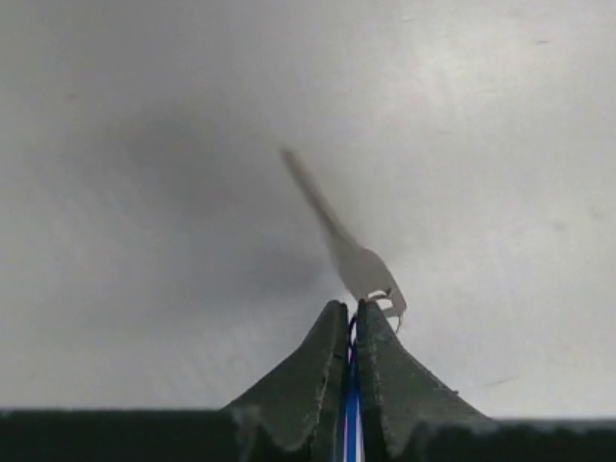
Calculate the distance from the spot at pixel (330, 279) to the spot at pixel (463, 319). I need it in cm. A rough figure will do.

4 cm

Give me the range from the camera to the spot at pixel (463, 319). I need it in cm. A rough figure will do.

18 cm

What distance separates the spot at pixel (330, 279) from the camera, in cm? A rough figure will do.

17 cm

